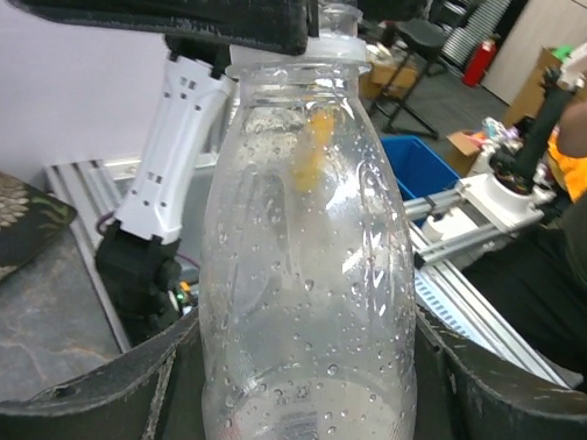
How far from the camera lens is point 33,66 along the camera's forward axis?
2.125ft

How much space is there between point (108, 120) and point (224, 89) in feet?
1.204

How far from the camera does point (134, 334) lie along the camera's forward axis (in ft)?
1.893

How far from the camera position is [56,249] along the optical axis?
0.650m

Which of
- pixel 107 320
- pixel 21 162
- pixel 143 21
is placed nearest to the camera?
pixel 143 21

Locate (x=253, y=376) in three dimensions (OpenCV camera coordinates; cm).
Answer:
(-0.8, 3.2, 9.3)

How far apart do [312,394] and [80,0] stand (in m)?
0.102

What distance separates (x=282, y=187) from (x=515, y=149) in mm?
999

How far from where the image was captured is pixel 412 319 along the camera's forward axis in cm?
10.7

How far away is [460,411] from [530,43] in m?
4.136

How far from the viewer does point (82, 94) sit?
711 mm

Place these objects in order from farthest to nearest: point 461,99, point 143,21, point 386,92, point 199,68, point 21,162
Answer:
point 461,99
point 386,92
point 21,162
point 199,68
point 143,21

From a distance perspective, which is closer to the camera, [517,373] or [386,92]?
[517,373]

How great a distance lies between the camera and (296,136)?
9.3 cm

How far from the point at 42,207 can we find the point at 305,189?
686mm

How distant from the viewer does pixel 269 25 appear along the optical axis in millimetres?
82

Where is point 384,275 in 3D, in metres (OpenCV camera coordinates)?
(0.019, 0.012, 0.095)

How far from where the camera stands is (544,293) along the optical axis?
1017mm

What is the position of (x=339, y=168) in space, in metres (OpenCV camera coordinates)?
(0.009, -0.010, 0.093)

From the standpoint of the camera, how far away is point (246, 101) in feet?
0.323

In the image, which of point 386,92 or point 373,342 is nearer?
point 373,342

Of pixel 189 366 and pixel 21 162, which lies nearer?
pixel 189 366
